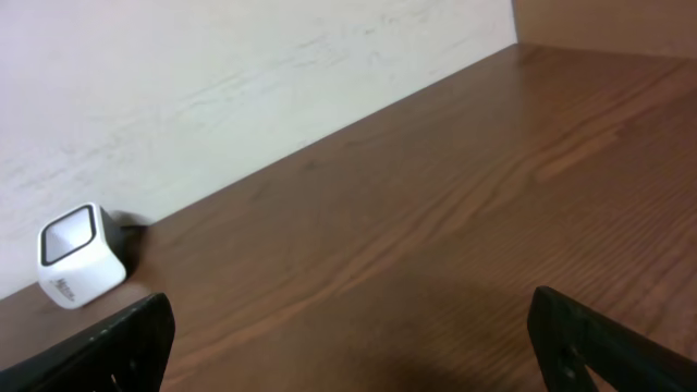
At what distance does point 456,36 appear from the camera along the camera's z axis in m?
0.62

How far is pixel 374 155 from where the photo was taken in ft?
1.66

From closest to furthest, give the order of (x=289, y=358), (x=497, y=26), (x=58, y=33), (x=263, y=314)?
(x=289, y=358)
(x=263, y=314)
(x=58, y=33)
(x=497, y=26)

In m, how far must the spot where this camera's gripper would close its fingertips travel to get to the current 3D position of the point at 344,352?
0.19

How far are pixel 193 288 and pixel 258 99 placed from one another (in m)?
0.30

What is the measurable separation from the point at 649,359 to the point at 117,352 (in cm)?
10.1

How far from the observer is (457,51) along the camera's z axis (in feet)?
2.06

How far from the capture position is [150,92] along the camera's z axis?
1.665 feet

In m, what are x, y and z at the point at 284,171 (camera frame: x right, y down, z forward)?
(-0.097, -0.037, 0.567)

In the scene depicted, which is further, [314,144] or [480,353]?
[314,144]

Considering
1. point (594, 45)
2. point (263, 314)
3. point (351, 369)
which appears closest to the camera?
point (351, 369)

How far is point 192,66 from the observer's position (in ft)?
1.67

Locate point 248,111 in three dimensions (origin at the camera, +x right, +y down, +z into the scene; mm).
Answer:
(-154, -132, 562)

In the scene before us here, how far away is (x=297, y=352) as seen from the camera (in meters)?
0.28

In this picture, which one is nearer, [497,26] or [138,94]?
[138,94]

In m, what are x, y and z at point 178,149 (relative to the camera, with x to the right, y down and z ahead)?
(-0.263, -0.070, 0.553)

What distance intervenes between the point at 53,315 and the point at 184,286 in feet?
0.70

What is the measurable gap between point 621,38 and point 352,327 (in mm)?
533

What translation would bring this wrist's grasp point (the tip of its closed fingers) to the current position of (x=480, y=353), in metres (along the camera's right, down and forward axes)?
(0.089, 0.070, 0.137)

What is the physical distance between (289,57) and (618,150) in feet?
1.45

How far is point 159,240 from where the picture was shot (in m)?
0.53

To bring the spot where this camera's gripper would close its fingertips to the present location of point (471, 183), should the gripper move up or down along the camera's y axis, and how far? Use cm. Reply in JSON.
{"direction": "up", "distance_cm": 4.7}

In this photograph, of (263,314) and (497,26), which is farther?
(497,26)

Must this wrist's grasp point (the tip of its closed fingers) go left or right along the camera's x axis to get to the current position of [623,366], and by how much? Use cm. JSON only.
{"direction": "right", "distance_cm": 5.2}

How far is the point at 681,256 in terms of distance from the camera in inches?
9.26

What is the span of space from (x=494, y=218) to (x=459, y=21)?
1.414ft

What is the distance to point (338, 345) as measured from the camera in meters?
0.28
